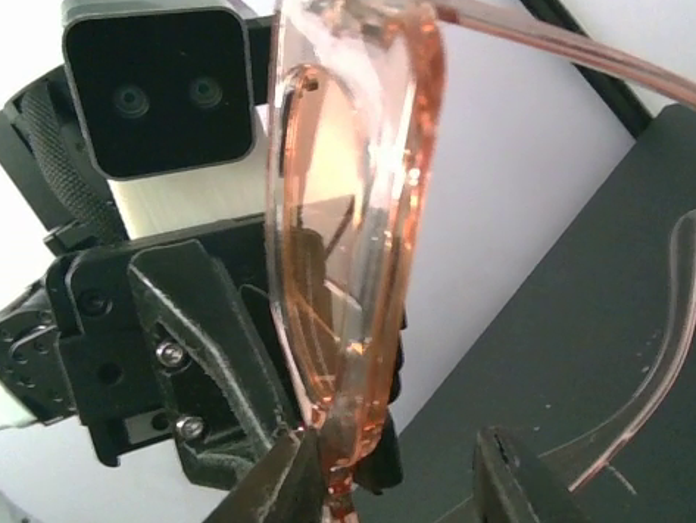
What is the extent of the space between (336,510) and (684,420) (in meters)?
0.412

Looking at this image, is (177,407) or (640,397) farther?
(640,397)

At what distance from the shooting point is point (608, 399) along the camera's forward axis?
49.0 cm

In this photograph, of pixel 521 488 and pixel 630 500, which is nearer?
pixel 521 488

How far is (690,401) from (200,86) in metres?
0.432

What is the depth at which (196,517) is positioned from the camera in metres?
0.750

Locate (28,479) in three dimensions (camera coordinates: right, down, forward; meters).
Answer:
(-0.377, 0.257, 0.699)

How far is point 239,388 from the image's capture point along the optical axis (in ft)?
0.367

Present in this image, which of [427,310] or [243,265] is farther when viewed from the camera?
[427,310]

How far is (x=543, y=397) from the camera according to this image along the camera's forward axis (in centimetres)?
56.2

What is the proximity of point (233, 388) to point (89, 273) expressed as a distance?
0.063 meters

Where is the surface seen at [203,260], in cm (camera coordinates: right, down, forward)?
(-3.6, 0.0, 14.6)

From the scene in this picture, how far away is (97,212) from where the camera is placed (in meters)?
0.228

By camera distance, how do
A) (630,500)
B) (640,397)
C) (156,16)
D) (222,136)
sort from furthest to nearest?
(640,397) > (630,500) > (222,136) > (156,16)

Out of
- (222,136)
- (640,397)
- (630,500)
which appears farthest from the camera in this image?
(640,397)

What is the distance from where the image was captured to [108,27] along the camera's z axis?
0.439 ft

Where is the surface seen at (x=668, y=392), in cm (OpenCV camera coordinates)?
(25.6, 10.4, 44.3)

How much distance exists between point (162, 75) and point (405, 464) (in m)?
0.608

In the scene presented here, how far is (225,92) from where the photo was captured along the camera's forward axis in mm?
153

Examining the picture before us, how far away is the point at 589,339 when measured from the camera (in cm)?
56.7

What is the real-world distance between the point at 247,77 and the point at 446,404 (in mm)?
601

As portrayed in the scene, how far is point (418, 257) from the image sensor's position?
2.616 feet

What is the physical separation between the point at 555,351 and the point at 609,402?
11.7cm
